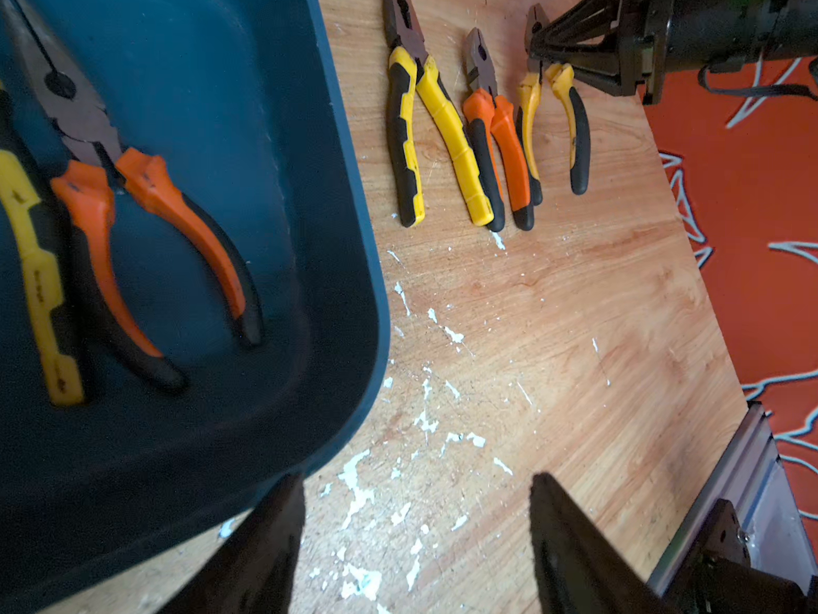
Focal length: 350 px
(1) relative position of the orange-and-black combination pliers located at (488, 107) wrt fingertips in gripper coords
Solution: 63mm to the right, 85mm up and 250mm forward in the hand's frame.
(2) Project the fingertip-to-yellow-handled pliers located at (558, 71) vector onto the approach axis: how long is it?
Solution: That'd be 286mm.
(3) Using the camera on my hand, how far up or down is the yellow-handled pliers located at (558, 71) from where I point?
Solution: You need 110mm up.
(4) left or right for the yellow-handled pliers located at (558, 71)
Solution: Right, judging by the image.
